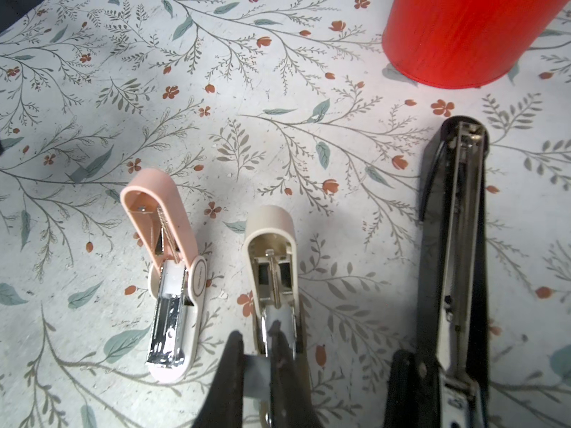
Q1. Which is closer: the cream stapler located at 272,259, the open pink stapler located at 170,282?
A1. That would be the cream stapler.

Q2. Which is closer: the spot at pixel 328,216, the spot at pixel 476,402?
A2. That would be the spot at pixel 476,402.

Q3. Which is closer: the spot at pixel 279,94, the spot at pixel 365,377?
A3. That would be the spot at pixel 365,377.

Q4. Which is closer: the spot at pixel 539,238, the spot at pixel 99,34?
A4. That would be the spot at pixel 539,238.

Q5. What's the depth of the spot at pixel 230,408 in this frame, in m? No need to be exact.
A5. Looks like 0.06 m.

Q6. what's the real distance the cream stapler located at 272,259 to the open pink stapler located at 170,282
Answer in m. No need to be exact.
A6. Approximately 0.07 m.

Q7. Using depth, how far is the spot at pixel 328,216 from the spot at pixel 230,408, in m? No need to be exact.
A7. Roughly 0.13 m in a straight line.

